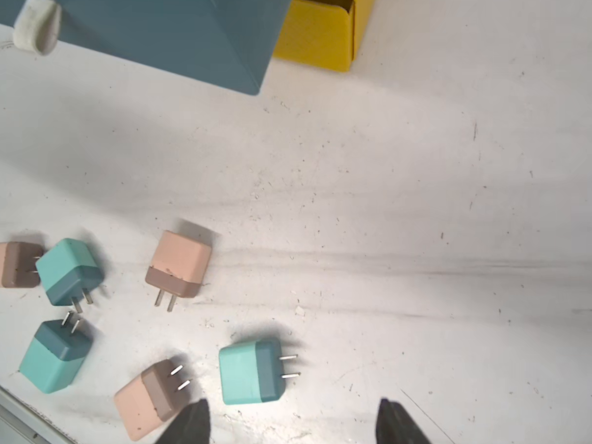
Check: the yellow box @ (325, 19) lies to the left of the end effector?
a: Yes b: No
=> b: No
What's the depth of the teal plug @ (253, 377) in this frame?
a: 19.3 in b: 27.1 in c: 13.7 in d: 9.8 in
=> d: 9.8 in
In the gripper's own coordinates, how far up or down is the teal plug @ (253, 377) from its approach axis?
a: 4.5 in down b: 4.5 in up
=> a: 4.5 in down
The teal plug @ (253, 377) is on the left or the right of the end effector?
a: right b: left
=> b: left
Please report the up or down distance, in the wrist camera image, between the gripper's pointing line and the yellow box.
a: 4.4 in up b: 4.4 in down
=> a: 4.4 in up
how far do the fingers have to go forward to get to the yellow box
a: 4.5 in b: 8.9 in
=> b: 8.9 in
